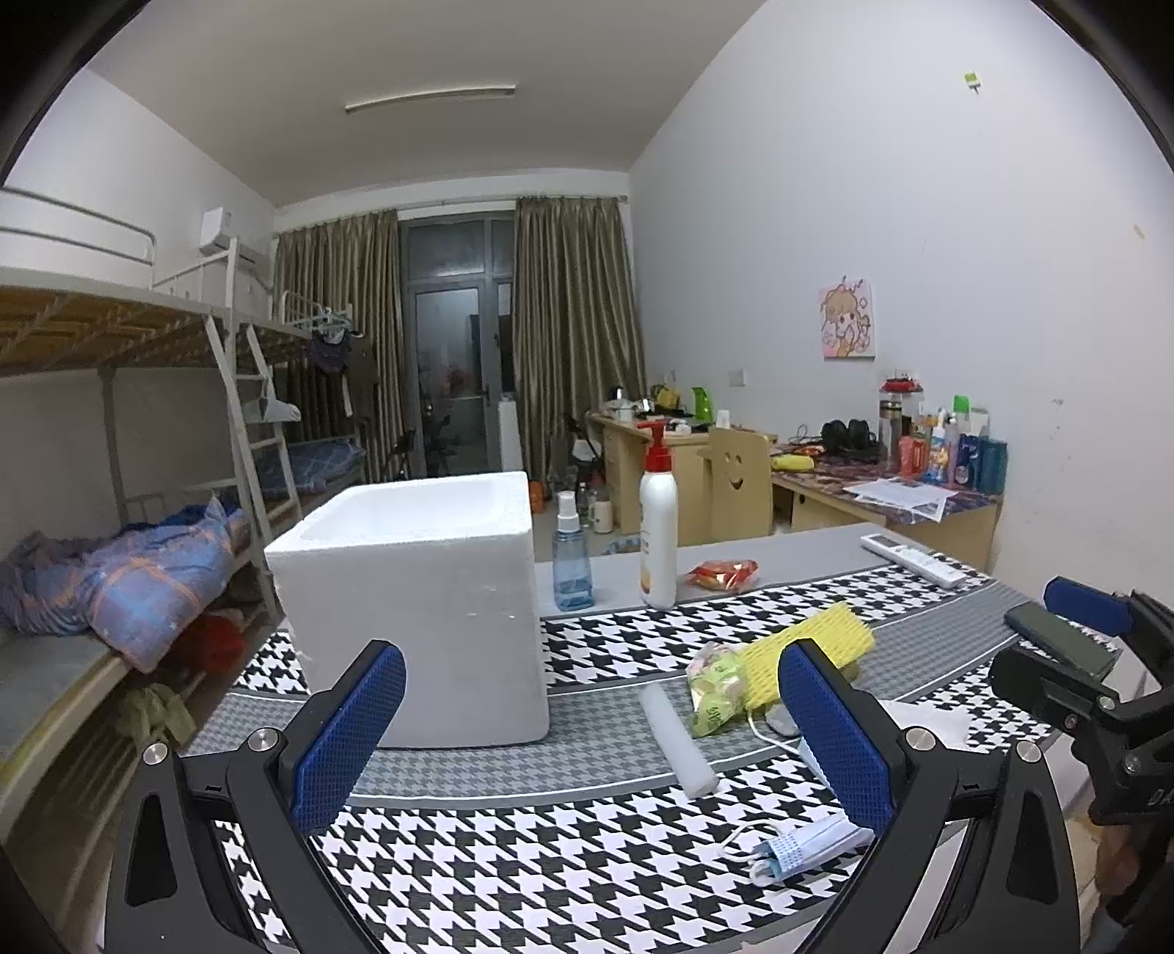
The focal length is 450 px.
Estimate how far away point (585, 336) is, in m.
3.701
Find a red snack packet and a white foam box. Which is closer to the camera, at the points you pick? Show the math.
Red snack packet: at (715, 574), depth ≈ 51.0 cm
White foam box: at (425, 568), depth ≈ 24.1 cm
Depths: 24.1 < 51.0
Answer: white foam box
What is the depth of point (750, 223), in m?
1.873
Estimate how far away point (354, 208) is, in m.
3.000
